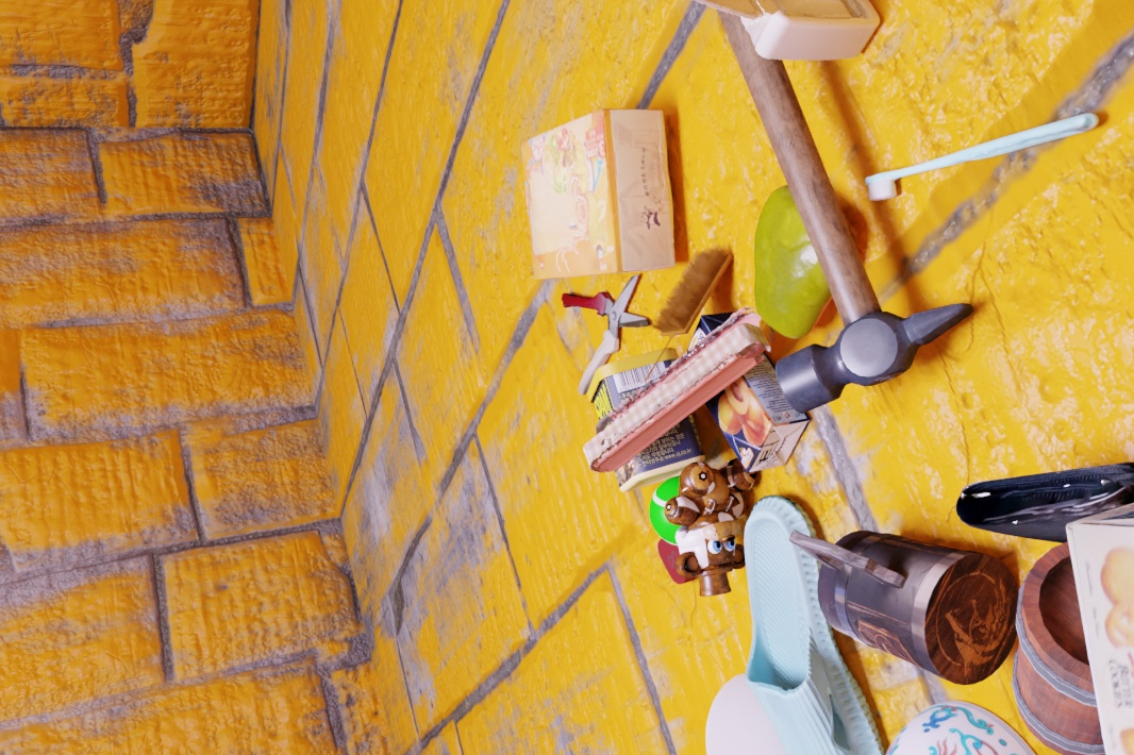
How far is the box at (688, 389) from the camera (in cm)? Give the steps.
Opposite edges: (587, 464), (761, 326)
True span parallel to the image plane ≈ 17.7 cm
Span in the image = √((761 - 587)² + (464 - 326)²) = 222 px
Focal length ≈ 980 px
Distance from the camera = focal length × true span / span in the image = 980 × 17.7 / 222 = 78.1 cm
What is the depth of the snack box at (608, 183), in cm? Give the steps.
Opposite edges: (599, 110), (598, 275)
True span parallel to the image plane ≈ 16.0 cm
Span in the image = √((599 - 598)² + (275 - 110)²) = 165 px
Distance from the camera = focal length × true span / span in the image = 980 × 16.0 / 165 = 95.0 cm
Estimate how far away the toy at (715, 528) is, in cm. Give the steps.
Opposite edges: (732, 460), (713, 595)
True span parallel to the image plane ≈ 11.7 cm
Span in the image = √((732 - 713)² + (595 - 460)²) = 136 px
Distance from the camera = focal length × true span / span in the image = 980 × 11.7 / 136 = 84.3 cm
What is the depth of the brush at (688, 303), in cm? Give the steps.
Opposite edges: (726, 247), (666, 347)
True span parallel to the image plane ≈ 9.9 cm
Span in the image = √((726 - 666)² + (347 - 247)²) = 117 px
Distance from the camera = focal length × true span / span in the image = 980 × 9.9 / 117 = 82.9 cm
